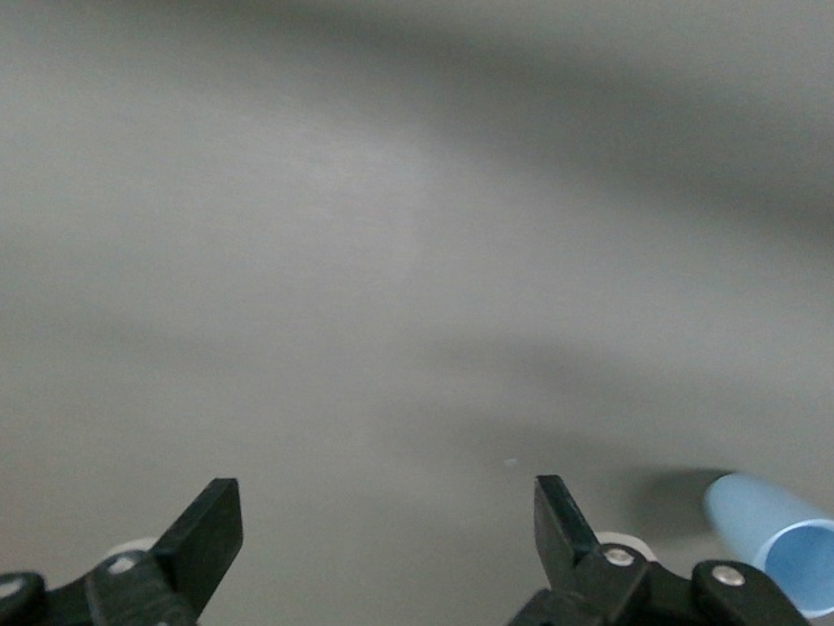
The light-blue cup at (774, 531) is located 36.1 cm from the end effector's fingertips.
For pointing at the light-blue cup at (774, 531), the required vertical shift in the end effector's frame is down.
